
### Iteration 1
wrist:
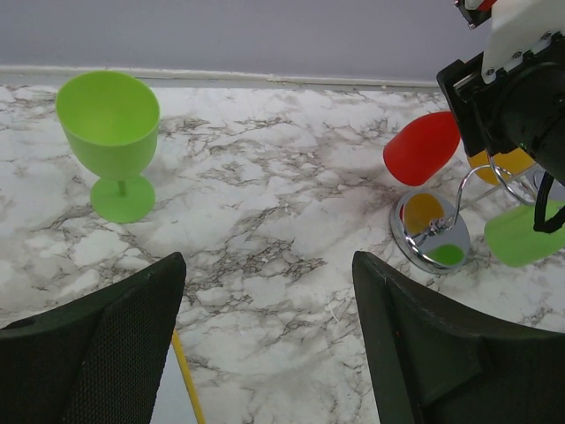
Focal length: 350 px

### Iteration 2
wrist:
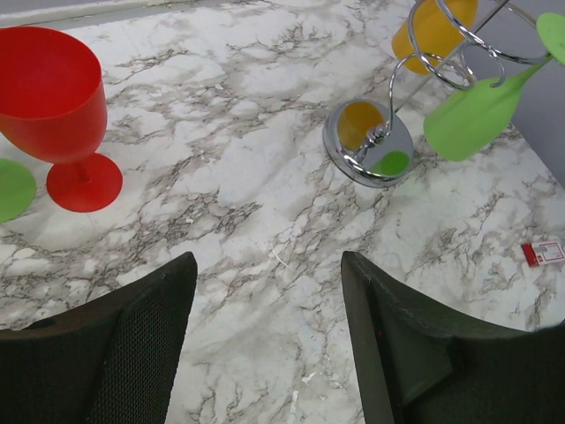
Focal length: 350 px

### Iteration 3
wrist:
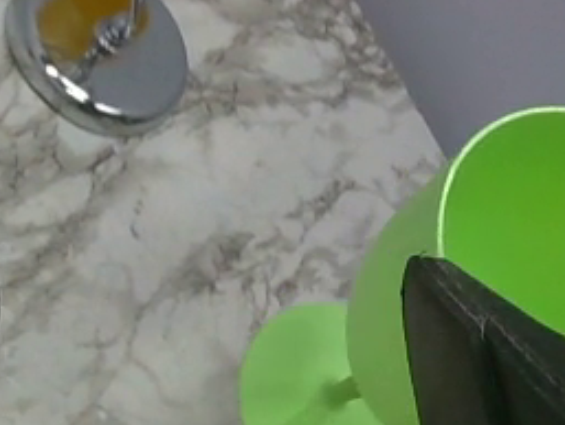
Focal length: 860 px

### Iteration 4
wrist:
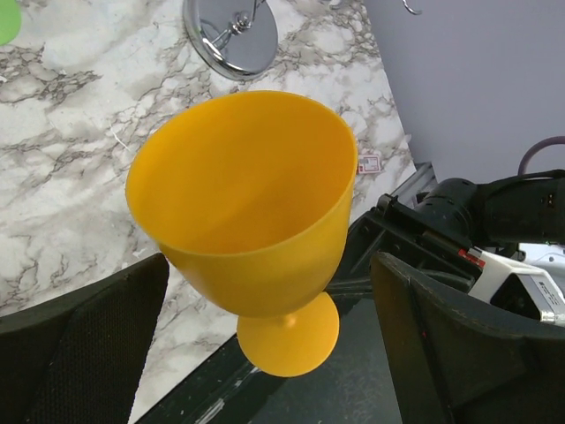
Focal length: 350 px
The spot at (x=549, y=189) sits 11.1 inches from the camera.
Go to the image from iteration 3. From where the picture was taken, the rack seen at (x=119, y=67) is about 24.9 inches away.
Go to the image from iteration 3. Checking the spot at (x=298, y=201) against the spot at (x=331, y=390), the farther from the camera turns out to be the spot at (x=298, y=201).
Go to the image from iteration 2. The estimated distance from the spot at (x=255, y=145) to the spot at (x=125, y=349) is 16.1 inches.
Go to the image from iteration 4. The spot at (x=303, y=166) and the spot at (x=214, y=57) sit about 14.8 inches from each other.
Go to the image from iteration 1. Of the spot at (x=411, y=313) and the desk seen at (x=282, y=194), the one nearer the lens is the spot at (x=411, y=313).
